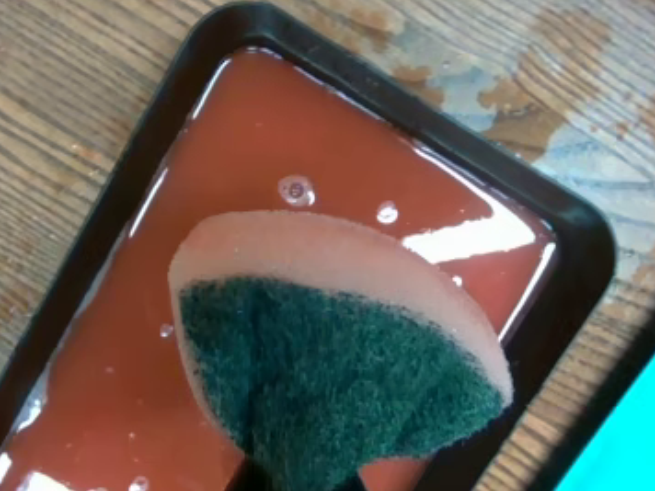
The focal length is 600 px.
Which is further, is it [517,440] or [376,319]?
[517,440]

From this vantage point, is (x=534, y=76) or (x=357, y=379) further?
(x=534, y=76)

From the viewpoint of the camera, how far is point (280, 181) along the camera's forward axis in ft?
0.87

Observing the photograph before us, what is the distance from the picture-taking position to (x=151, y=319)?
26.6 centimetres

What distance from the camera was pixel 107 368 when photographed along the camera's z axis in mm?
266

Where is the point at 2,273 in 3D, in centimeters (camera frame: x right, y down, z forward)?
(-14.8, 1.2, 26.2)

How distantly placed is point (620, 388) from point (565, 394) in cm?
2.6

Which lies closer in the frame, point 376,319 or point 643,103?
point 376,319

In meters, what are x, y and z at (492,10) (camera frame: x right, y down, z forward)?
(0.072, -0.103, 0.269)

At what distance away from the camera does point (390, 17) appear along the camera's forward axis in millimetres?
267

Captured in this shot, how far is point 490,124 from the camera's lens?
27.2 cm

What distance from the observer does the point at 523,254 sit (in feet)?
0.89

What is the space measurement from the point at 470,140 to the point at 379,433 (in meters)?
0.19

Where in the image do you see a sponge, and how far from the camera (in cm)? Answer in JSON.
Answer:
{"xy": [337, 368], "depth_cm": 8.8}

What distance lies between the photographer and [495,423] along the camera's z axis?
9.72 inches

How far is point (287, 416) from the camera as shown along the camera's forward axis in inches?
3.41

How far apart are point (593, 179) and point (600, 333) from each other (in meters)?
0.07

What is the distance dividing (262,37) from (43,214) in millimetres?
124
